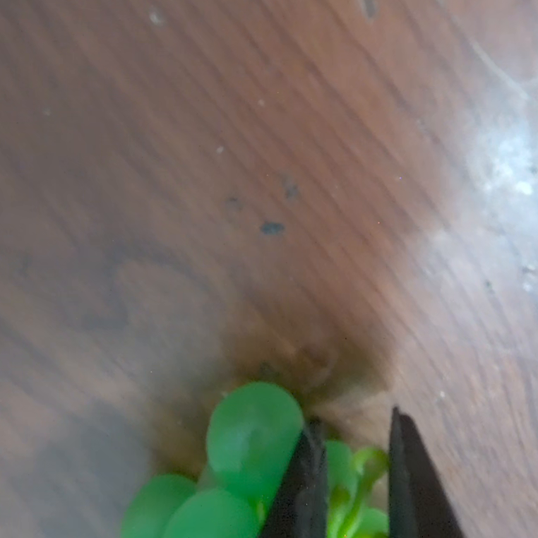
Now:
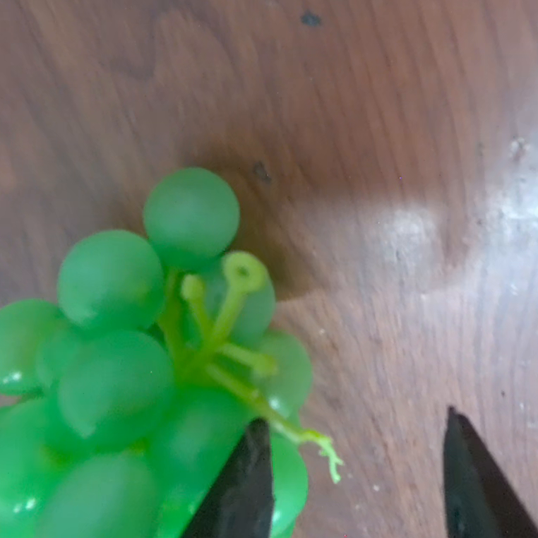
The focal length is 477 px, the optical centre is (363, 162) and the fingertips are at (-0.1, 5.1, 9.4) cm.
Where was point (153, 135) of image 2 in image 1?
[148, 370]
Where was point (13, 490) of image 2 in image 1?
out of view
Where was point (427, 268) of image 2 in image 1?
[470, 404]
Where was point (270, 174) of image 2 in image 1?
[279, 369]
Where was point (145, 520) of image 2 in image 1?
out of view
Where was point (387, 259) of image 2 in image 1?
[426, 408]
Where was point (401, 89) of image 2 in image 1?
[388, 260]
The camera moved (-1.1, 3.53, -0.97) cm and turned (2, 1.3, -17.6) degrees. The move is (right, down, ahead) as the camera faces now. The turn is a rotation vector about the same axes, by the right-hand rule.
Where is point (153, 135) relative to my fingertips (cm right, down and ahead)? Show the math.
Match in image 1: (148, 370)
Lens distortion: small
Corrected for the turn = (148, 370) rotated by (-2, -1.3, 17.6) degrees = (75, 314)
Disparity in y = 314 - 135 = 179 px
Pixels from centre = 314 - 162 = 152 px
Depth = (focal length * move down - pixels from centre * move ahead) / disparity = (477 * 3.53 - 152 * (-0.97)) / 179 = (1683.81 - (-147.44)) / 179 = 1831.25 / 179 = 10.2 cm
Right of the camera = (x - centre x) * depth / focal length = (153 - 363) * 10.2 / 477 = -4.5 cm
Down from the camera = (y - centre y) * depth / focal length = (135 - 162) * 10.2 / 477 = -0.6 cm
Offset = (right, down, depth) - fingertips = (-4.5, -0.6, 10.2) - (-0.1, 5.1, 9.4) = (-4.4, -5.7, 0.8) cm
Would closing now pinch that exact spot? no
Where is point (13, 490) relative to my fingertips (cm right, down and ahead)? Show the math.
Match in image 1: out of view, so can't triangulate
Depth by eye ~ 8.4 cm
Right of the camera ~ -6.2 cm
Down from the camera ~ 5.4 cm
Offset = (right, down, depth) - fingertips = (-6.2, 5.4, 8.4) - (-0.1, 5.1, 9.4) = (-6.1, 0.3, -1.0) cm
Would closing now pinch that exact spot? no
